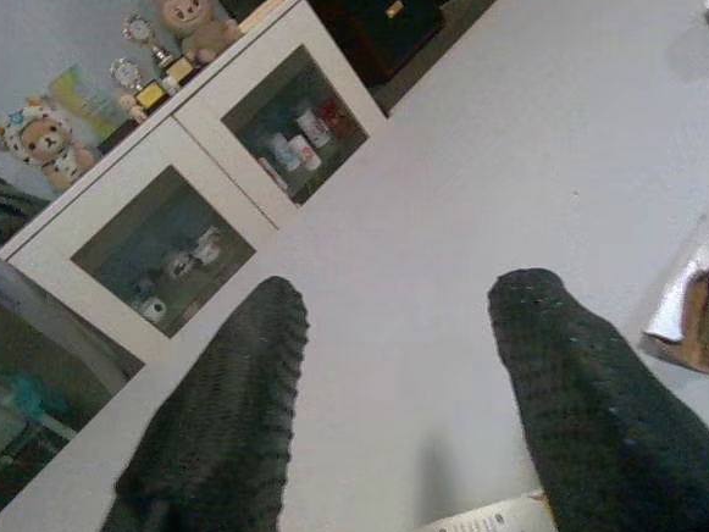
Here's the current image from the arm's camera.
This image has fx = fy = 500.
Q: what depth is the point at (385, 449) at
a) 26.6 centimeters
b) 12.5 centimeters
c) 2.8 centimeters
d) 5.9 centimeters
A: a
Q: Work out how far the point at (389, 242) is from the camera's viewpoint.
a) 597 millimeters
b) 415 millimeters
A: b
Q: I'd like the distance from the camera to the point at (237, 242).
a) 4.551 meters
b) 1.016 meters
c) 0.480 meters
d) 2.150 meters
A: b
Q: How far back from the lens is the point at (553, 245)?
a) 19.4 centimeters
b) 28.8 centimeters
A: b
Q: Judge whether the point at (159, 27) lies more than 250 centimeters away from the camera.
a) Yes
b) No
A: b
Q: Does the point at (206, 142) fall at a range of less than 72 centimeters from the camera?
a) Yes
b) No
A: b
